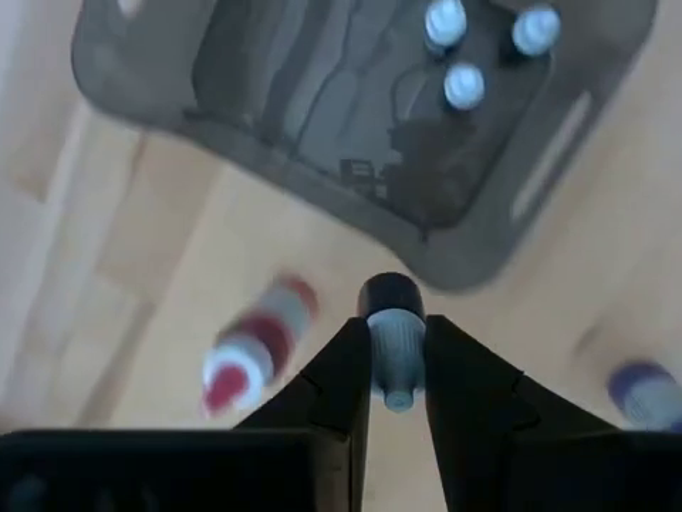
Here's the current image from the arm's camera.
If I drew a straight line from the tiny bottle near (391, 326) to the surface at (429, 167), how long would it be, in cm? About 17.1 centimetres apart.
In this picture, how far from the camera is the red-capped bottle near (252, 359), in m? Around 0.194 metres.
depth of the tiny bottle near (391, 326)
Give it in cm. 10.0 centimetres from the camera.
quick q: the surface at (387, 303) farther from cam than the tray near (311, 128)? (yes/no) No
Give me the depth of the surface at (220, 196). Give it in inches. Estimated at 11.0 inches.
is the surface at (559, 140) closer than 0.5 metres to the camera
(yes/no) Yes
